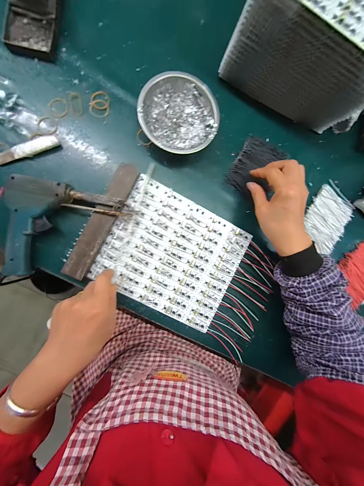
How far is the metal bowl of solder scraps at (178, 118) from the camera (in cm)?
31.3
